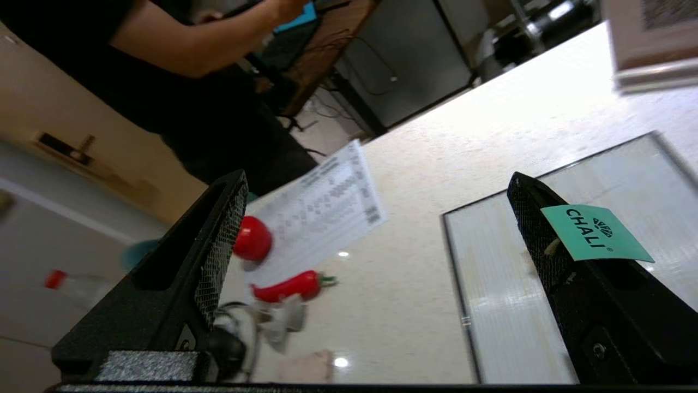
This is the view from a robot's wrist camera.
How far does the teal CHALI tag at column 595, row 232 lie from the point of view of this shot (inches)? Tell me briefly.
Around 4 in.

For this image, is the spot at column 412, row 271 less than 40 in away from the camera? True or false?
true

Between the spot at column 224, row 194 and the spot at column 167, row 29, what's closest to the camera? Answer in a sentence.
Pretty sure it's the spot at column 224, row 194.

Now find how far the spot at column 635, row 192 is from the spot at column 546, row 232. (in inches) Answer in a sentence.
I get 5 in.

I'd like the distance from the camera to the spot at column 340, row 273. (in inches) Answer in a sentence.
It's about 20 in away.

